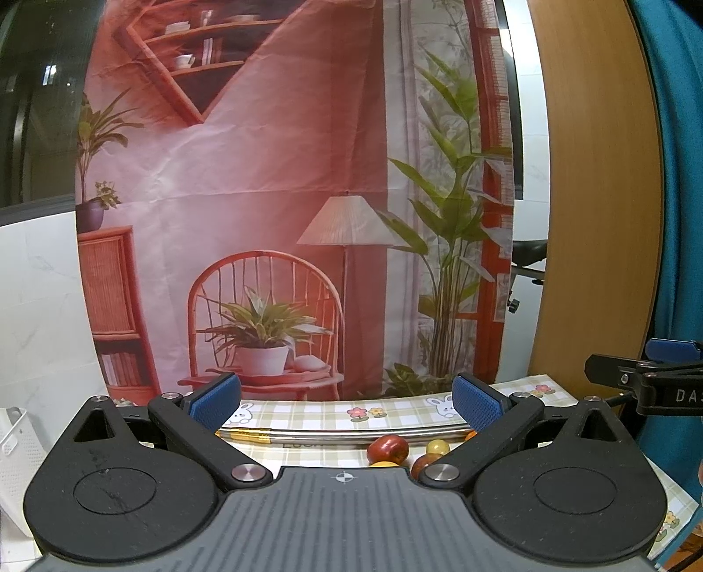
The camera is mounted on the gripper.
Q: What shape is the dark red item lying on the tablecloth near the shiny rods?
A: Rounded, like an oval
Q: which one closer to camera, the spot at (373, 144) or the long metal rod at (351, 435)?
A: the long metal rod at (351, 435)
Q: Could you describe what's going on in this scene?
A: A dark gripper with two blue pads faces a table covered with a patterned cloth, where some round fruit-like items and shiny metallic rods lie. Behind the table hangs a large printed backdrop of a pinkish room with a chair, a lamp and potted plants. A blue curtain hangs on the right and a white basket sits on the left.
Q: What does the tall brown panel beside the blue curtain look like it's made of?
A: Wood, or a wood-look material
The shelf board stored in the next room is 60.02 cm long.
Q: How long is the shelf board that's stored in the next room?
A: 60.02 cm
